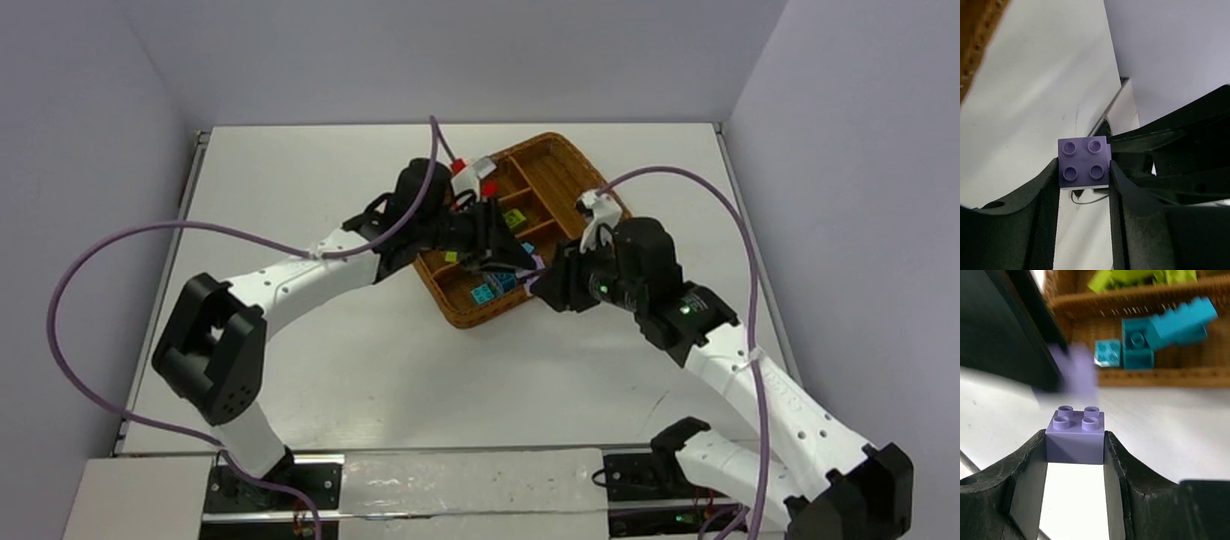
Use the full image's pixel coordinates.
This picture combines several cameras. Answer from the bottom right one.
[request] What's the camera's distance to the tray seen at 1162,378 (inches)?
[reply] 10.0 inches.
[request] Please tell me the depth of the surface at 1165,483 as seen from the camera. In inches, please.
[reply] 2.9 inches.
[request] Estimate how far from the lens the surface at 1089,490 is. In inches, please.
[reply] 13.2 inches.
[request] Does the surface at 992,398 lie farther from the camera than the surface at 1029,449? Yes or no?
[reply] Yes.
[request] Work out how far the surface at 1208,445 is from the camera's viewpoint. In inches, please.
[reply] 11.4 inches.
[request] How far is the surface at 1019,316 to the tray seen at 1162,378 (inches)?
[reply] 7.0 inches.
